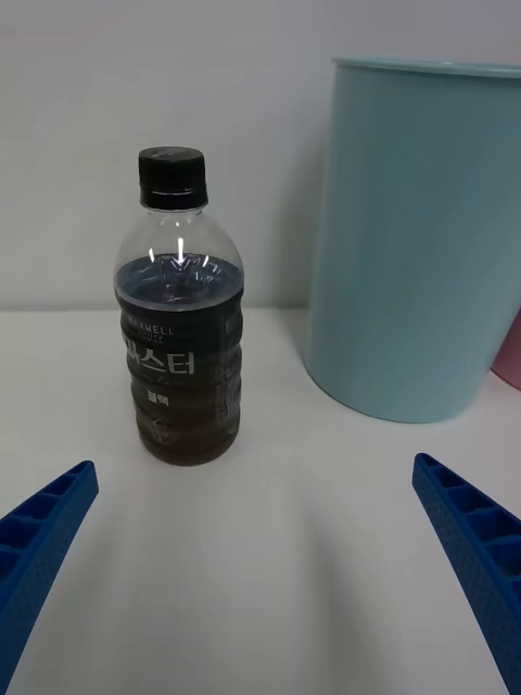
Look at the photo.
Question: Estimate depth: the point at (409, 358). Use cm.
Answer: Depth: 28.9 centimeters.

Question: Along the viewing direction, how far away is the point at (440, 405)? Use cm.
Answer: Approximately 31.2 centimeters.

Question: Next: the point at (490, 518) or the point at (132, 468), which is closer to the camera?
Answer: The point at (490, 518), it seems.

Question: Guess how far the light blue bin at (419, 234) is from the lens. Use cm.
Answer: The depth is 24.4 centimeters.

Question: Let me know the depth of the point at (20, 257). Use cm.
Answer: Depth: 40.0 centimeters.

